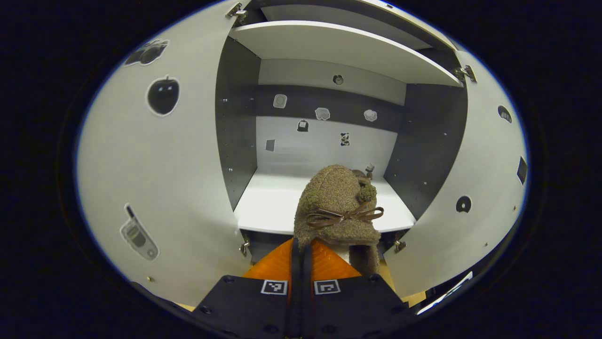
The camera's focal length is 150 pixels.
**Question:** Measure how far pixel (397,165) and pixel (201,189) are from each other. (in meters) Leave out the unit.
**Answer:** 0.600

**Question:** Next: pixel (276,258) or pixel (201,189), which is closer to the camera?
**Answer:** pixel (276,258)

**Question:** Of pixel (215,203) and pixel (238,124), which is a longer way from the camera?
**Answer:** pixel (238,124)

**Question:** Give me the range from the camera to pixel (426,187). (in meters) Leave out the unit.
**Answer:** 0.339

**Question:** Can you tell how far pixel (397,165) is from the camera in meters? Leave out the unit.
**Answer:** 0.486

